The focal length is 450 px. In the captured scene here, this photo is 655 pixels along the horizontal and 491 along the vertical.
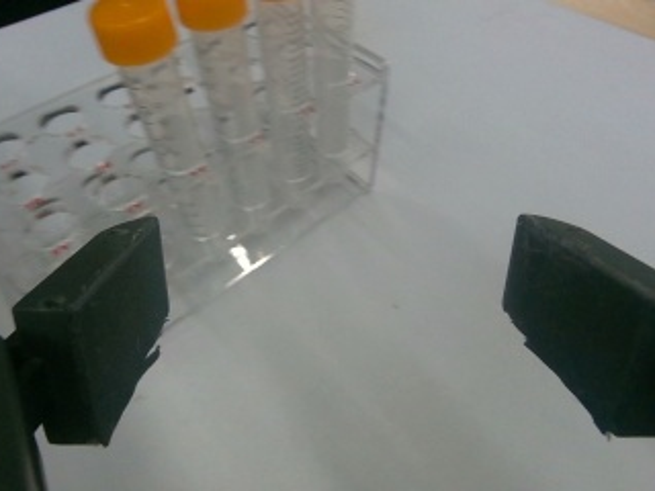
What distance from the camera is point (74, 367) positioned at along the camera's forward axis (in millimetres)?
66

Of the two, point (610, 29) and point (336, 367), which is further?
point (610, 29)

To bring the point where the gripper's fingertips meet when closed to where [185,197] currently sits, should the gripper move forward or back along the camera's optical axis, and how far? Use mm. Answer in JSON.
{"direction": "forward", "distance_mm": 45}

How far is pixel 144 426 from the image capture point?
16.5cm

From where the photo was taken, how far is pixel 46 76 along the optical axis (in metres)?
0.295

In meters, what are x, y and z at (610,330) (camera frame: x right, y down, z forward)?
(0.047, 0.014, 0.076)

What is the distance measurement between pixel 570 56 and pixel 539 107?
2.54 inches

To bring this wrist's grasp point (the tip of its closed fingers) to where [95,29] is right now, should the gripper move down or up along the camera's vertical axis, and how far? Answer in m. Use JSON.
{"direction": "up", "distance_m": 0.063}

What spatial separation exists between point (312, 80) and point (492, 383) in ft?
0.457

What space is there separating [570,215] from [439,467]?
0.141m

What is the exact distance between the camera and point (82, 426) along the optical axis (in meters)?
0.069

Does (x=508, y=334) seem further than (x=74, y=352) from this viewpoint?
Yes

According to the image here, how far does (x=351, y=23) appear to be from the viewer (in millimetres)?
165

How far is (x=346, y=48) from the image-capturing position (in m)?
0.171

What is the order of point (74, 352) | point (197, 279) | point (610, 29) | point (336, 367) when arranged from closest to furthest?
point (74, 352) → point (336, 367) → point (197, 279) → point (610, 29)

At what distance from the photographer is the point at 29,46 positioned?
0.316m

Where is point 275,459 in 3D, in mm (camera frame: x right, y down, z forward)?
(-19, 78, 159)

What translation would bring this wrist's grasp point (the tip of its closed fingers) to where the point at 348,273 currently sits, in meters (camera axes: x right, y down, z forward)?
(0.007, 0.004, 0.094)

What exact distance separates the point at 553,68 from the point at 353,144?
182 millimetres

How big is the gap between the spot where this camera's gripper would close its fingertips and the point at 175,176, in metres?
0.073

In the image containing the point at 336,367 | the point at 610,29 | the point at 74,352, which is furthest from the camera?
the point at 610,29

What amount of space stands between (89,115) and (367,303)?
0.136 m

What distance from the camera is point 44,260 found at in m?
0.126

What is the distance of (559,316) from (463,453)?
0.098 meters

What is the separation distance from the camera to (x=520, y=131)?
263mm

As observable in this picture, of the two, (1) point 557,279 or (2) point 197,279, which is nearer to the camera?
(1) point 557,279

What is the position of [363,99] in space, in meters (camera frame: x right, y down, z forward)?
(0.015, -0.063, 0.193)
